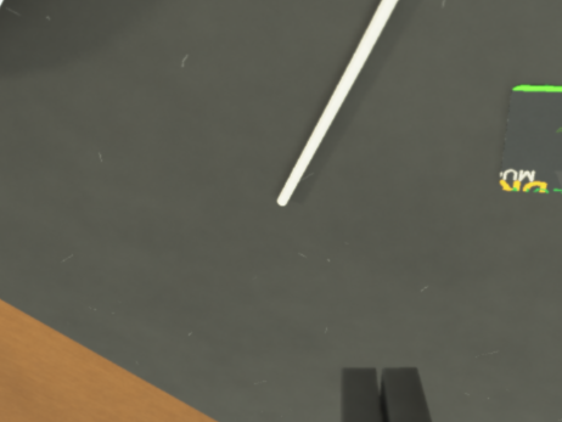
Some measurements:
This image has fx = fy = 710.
[request] So how far is point (62,116) from point (129,274)? Give it in millimeters. A rough figure will do.
[reply] 125
[request] i need the depth for point (558,118)
Give it in millimeters. A rough figure will do.
[reply] 229
[request] Who is nearer to the camera, point (277,276) or point (62,116)?
[reply] point (62,116)
[request] I'd like the distance from the camera to point (447,231). Give it in millimeters. A rough figure will do.
[reply] 294
